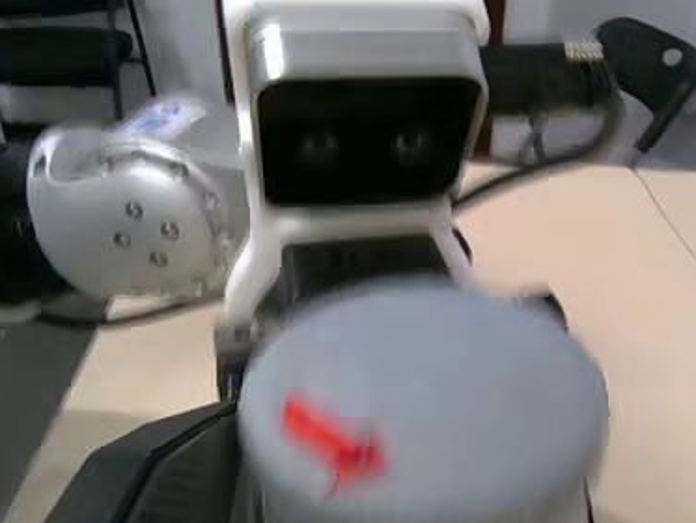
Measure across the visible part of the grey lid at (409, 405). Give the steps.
True size ≈ 4.6 cm
Opposite edges: (239, 405), (607, 405)
Size in pixels = 607 − 239 = 368 px
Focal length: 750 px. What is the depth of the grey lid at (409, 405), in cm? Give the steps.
Depth = focal length × true size / size in pixels = 750 × 4.6 / 368 = 9.4 cm
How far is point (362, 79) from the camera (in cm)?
12.7
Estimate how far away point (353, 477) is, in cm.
8.2
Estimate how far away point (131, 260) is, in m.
0.243
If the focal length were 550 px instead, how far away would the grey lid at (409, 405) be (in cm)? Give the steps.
Depth = focal length × true size / size in pixels = 550 × 4.6 / 368 = 6.9 cm
